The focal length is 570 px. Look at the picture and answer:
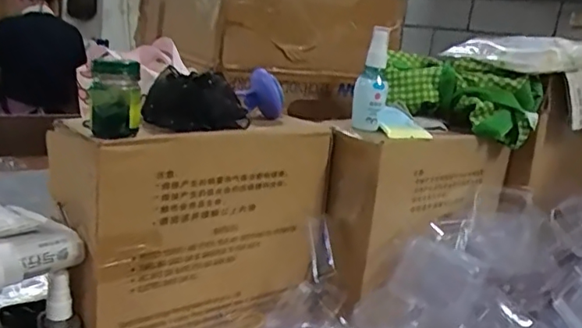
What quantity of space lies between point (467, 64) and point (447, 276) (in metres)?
0.316

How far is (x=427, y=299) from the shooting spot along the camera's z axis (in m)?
0.636

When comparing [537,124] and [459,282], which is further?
[537,124]

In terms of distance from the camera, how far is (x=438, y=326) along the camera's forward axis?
0.620m

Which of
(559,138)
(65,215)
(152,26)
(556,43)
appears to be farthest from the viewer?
(152,26)

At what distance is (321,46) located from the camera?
893mm

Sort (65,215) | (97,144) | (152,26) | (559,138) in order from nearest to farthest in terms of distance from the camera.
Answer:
(97,144) < (65,215) < (559,138) < (152,26)

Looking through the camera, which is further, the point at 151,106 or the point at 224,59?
the point at 224,59

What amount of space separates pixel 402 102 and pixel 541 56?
0.180 metres

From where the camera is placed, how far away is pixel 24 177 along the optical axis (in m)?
1.331

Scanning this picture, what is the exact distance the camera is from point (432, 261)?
25.27 inches

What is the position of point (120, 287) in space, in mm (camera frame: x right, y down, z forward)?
(-160, 116, 532)

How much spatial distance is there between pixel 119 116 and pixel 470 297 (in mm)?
413

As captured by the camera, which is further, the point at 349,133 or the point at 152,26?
the point at 152,26

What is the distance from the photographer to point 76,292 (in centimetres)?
53.3

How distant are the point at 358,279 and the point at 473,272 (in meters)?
0.130

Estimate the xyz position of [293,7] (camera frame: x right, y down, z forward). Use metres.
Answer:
(0.004, -0.237, 0.856)

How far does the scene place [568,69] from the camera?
758 mm

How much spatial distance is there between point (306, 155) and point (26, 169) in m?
0.955

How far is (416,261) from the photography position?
65.0cm

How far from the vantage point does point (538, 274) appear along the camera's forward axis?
64.4 centimetres

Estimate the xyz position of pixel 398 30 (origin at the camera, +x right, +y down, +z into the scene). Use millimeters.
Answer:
(180, -224, 950)

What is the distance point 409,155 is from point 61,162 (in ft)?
1.234
